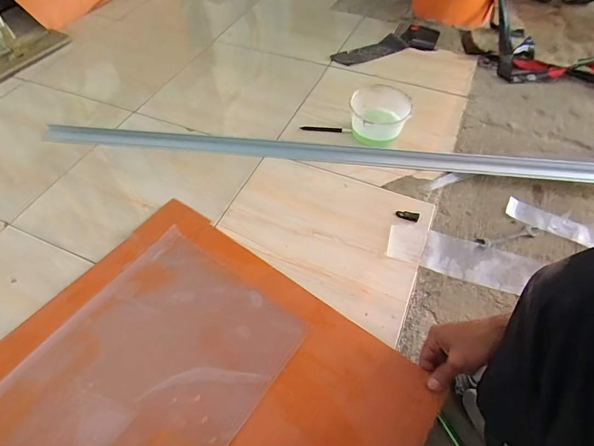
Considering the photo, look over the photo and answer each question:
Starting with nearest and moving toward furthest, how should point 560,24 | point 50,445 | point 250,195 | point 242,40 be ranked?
point 50,445 < point 250,195 < point 242,40 < point 560,24

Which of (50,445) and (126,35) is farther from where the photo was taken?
(126,35)

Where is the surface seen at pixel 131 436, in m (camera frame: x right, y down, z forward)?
(-0.225, 0.292, 0.487)

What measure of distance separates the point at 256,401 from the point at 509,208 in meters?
0.640

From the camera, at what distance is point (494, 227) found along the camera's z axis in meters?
0.731

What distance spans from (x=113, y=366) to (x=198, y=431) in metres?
0.166

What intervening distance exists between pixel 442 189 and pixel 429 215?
94 mm

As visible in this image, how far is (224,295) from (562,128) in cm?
94.2

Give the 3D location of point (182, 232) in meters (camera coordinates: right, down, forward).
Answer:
(-0.221, 0.017, 0.691)

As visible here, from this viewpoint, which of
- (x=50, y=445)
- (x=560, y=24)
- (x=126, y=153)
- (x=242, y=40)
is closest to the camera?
(x=50, y=445)

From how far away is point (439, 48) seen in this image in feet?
3.664

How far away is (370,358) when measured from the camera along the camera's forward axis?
1.745 ft

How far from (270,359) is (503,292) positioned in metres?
0.436

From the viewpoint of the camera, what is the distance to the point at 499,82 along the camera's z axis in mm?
1044

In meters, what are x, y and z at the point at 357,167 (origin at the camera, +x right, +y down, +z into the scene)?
(0.137, -0.126, 0.810)

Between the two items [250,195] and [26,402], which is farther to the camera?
[250,195]

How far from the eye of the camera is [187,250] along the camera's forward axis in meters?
0.663

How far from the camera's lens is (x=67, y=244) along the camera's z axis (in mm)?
706

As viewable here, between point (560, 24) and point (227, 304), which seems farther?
point (560, 24)

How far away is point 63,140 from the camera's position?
0.868 metres

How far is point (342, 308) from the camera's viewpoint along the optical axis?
61.1 centimetres

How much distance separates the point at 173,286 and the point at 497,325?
0.497m

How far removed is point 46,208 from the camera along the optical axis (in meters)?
0.758
